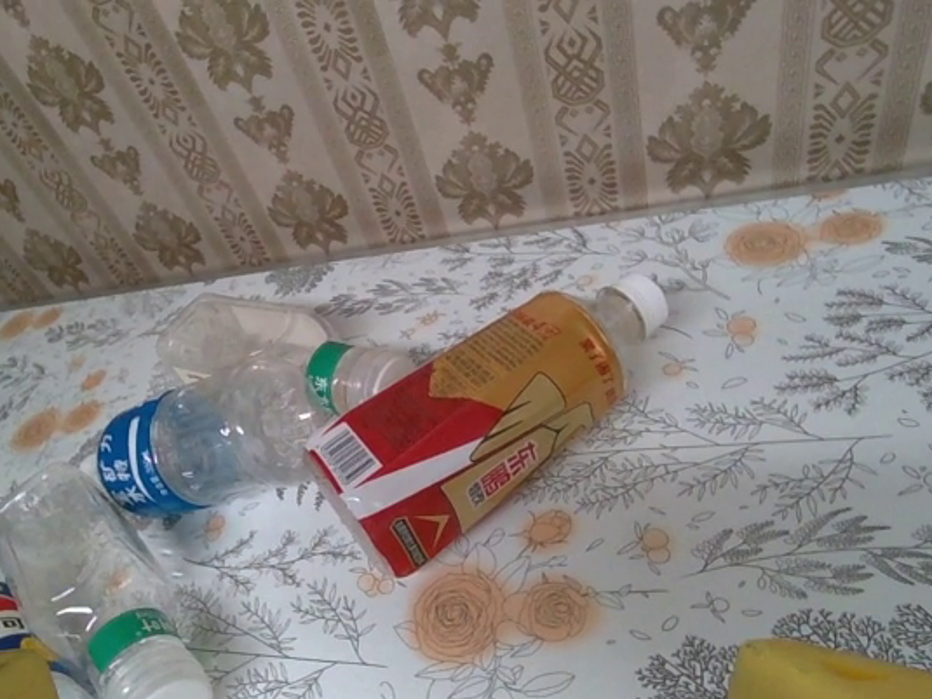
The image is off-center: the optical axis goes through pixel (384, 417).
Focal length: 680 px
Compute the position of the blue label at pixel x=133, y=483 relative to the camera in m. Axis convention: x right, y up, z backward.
(-0.132, -0.035, -0.357)
